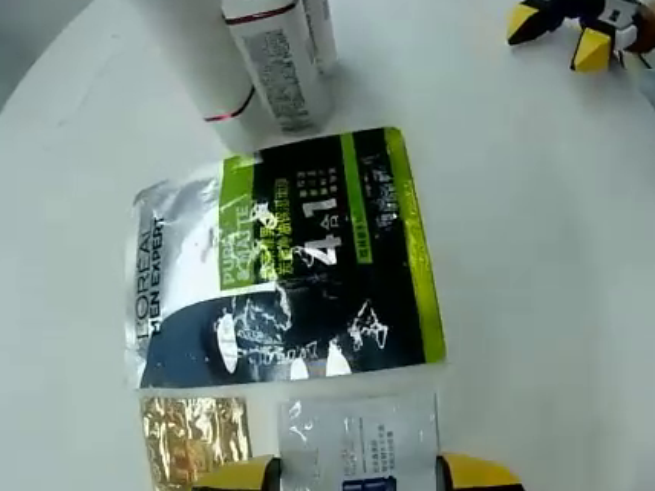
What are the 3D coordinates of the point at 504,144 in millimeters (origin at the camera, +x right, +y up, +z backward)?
(94, 60, -153)

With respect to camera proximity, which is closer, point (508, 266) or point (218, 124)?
point (508, 266)

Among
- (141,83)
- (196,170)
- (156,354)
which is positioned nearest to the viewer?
(156,354)

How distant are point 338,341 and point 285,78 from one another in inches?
4.71

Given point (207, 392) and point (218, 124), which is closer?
point (207, 392)

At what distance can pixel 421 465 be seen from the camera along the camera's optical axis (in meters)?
0.10

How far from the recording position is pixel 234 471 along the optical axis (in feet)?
0.27

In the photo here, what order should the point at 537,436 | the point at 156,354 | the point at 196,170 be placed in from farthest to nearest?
the point at 196,170, the point at 156,354, the point at 537,436

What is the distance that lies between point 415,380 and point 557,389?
6.7cm

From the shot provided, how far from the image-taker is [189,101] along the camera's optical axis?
20.6 cm

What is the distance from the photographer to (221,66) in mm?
118

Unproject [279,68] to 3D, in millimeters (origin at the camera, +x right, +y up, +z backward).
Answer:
(-22, 80, -128)

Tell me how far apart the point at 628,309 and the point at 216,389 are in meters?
0.21

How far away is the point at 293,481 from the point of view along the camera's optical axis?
9.9 centimetres

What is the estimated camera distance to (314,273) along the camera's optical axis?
14.0 centimetres

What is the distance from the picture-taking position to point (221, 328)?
0.451ft

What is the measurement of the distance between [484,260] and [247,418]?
4.91 inches

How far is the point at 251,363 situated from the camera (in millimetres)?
129

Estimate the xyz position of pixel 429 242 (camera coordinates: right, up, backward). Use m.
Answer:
(0.044, 0.002, -0.138)

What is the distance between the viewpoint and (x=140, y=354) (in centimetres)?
14.0

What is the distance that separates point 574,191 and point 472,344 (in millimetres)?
107

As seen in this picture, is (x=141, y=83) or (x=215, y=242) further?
(x=141, y=83)
